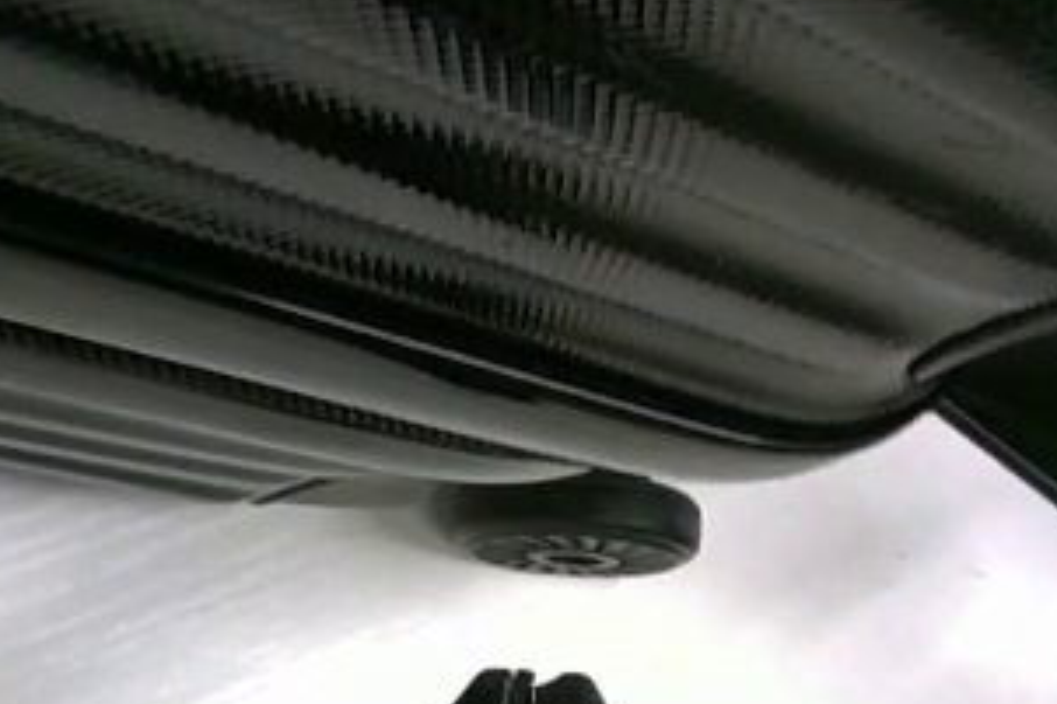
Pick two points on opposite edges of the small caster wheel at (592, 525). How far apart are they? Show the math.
Real size ≈ 5.6 cm
Endpoints: (439, 525), (701, 525)
Apparent size = 701 - 439 = 262 px
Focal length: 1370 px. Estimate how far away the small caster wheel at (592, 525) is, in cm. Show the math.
Distance = focal length × real size / apparent size = 1370 × 5.6 / 262 = 29.3 cm
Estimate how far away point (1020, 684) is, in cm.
44.2
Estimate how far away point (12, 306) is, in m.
0.122
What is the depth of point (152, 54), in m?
0.090
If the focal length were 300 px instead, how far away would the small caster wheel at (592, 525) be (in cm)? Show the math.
Distance = focal length × real size / apparent size = 300 × 5.6 / 262 = 6.4 cm
